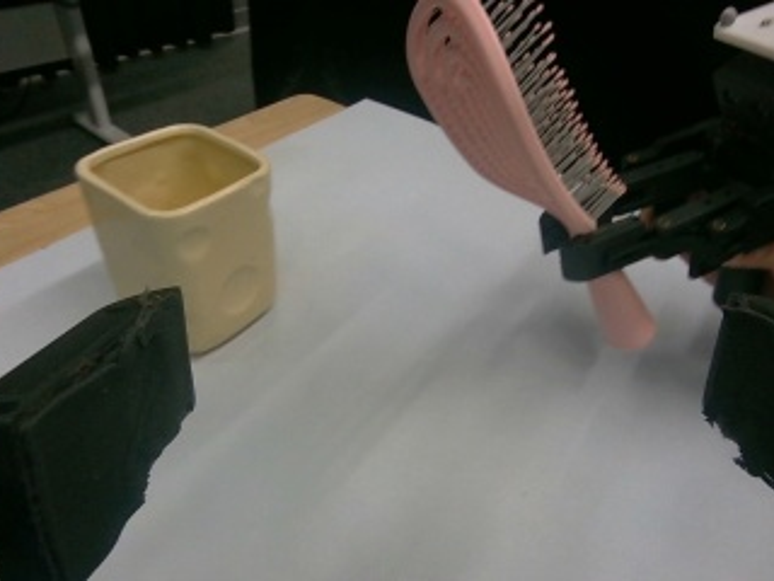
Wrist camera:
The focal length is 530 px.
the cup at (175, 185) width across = 9.8 cm
